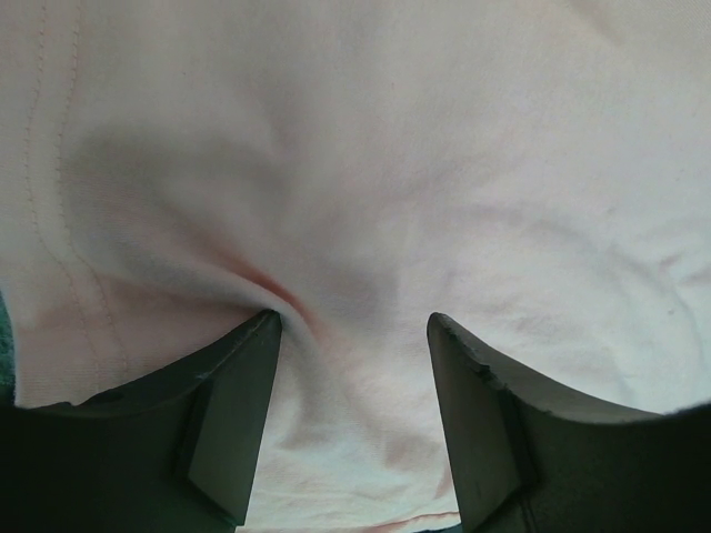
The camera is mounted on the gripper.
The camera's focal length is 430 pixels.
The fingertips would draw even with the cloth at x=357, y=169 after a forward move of 1.5 inches.
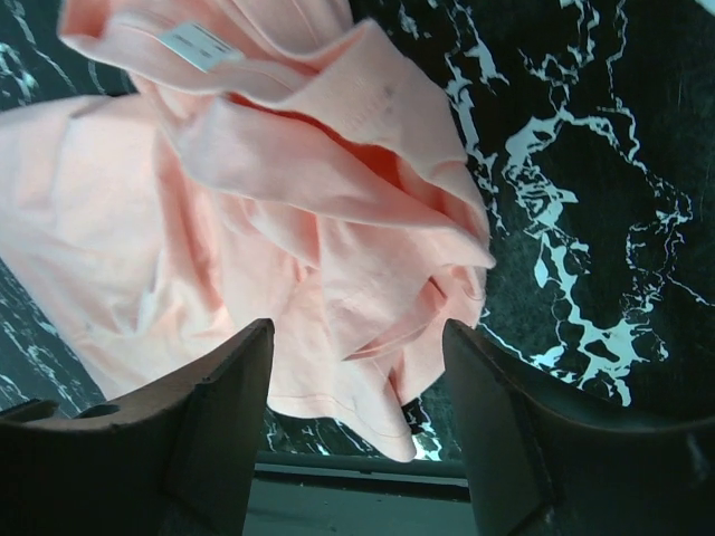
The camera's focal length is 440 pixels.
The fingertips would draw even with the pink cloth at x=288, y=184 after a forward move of 2.1 inches.
